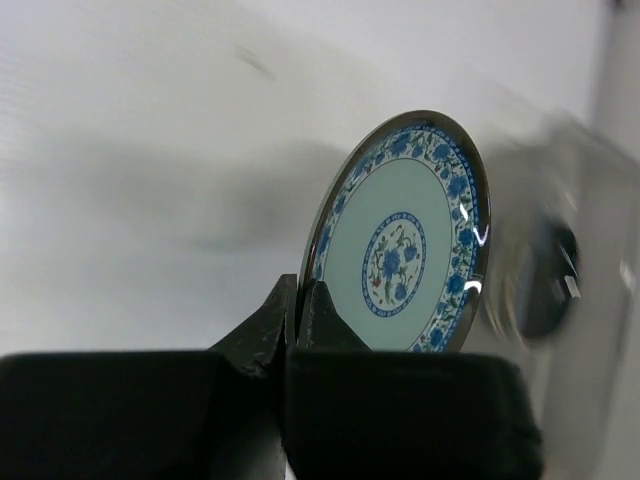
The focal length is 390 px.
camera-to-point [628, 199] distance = 567 mm
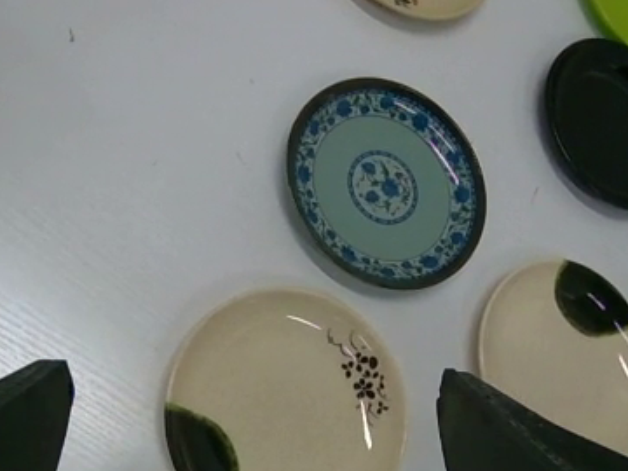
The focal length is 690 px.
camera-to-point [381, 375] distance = 433 mm
